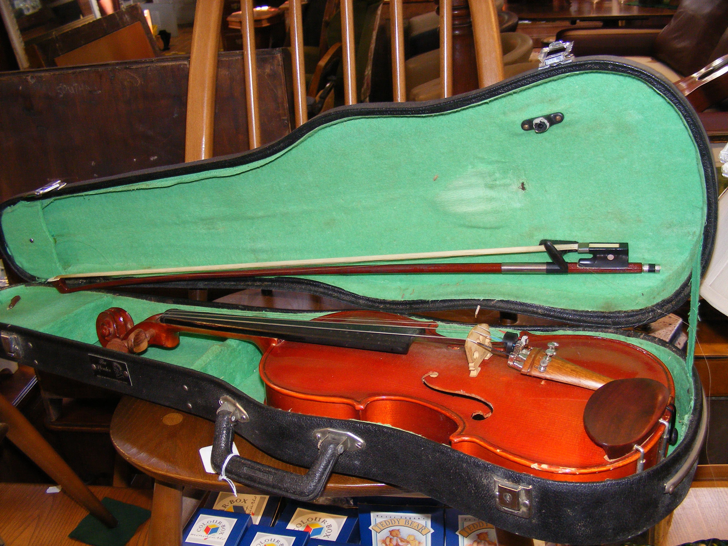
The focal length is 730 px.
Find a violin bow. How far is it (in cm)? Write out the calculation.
Pixel: (362, 266)
Endpoints: (52, 279), (660, 266)
Size in pixels = sqrt((660 - 52)^2 + (279 - 266)^2) = 608 px
Actual size ≈ 69.9 cm
Distance = focal length * actual size / size in pixels = 730 * 69.9 / 608 = 83.9 cm
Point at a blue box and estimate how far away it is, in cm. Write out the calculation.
Pixel: (246, 505)
Endpoints: (207, 499), (277, 510)
Size in pixels = sqrt((277 - 207)^2 + (510 - 499)^2) = 71 px
Actual size ≈ 8.4 cm
Distance = focal length * actual size / size in pixels = 730 * 8.4 / 71 = 86.4 cm
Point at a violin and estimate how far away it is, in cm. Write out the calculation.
Pixel: (450, 387)
Endpoints: (100, 321), (668, 426)
Size in pixels = sqrt((668 - 100)^2 + (426 - 321)^2) = 578 px
Actual size ≈ 58.0 cm
Distance = focal length * actual size / size in pixels = 730 * 58.0 / 578 = 73.3 cm
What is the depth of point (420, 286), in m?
0.87
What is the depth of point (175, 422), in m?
0.82
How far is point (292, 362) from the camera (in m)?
0.80
